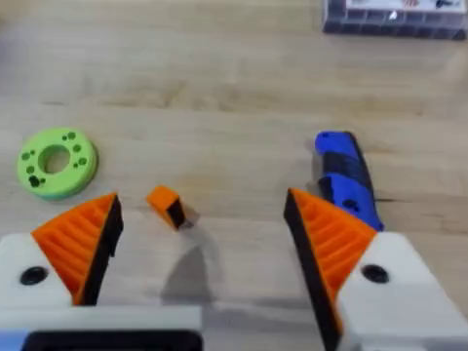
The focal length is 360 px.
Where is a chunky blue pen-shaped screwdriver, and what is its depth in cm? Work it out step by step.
Position in the image: (345, 175)
Edges: (318, 190), (370, 176)
Apparent size = sqrt((370 - 318)**2 + (190 - 176)**2) = 54 px
True size ~ 5.4 cm
Depth = focal length * true size / apparent size = 360 * 5.4 / 54 = 36.0 cm
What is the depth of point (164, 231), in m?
0.395
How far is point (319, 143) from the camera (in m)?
0.401
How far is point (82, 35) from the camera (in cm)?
50.7
